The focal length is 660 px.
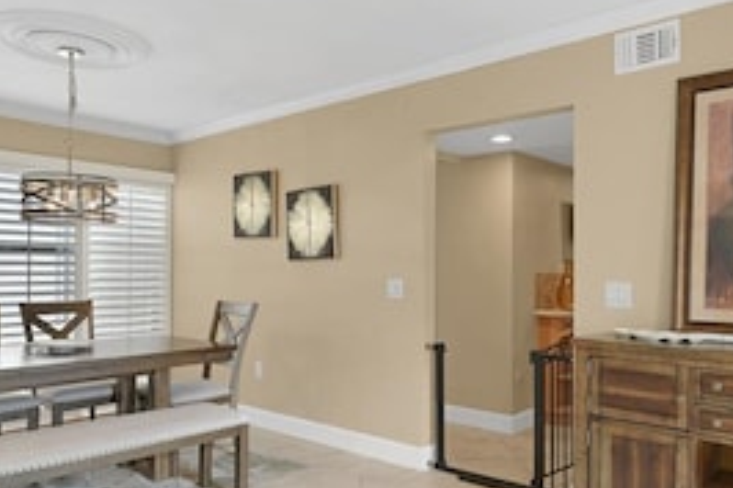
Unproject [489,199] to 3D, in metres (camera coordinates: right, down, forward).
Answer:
(1.02, -0.34, 5.27)

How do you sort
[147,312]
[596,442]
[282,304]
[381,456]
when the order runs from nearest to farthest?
[596,442], [381,456], [282,304], [147,312]

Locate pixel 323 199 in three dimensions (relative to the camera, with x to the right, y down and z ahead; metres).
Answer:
(-0.27, -0.30, 4.66)

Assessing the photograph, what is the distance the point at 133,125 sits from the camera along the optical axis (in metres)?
5.83

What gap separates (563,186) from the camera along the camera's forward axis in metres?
5.65

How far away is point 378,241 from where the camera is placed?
4321 mm

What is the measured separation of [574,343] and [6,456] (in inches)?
93.3

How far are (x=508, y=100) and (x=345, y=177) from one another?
133cm

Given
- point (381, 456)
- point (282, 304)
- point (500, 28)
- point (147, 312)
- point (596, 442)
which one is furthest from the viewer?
point (147, 312)

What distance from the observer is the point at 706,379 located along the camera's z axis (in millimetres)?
2355

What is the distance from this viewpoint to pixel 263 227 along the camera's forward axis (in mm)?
5143

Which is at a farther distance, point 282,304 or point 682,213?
point 282,304

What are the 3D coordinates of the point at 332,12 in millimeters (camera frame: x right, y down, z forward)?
(-147, -1134, 3326)

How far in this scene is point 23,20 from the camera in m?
3.47

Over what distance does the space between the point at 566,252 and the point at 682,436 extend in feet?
11.0

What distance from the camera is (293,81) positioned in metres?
4.48

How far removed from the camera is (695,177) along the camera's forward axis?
2.83 m

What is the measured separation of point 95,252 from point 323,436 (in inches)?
98.0

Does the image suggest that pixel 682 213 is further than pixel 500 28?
No

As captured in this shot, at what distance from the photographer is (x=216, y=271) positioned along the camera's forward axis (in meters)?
5.62

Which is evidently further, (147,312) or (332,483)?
(147,312)

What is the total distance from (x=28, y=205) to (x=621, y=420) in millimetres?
3018

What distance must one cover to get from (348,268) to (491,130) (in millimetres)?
1352
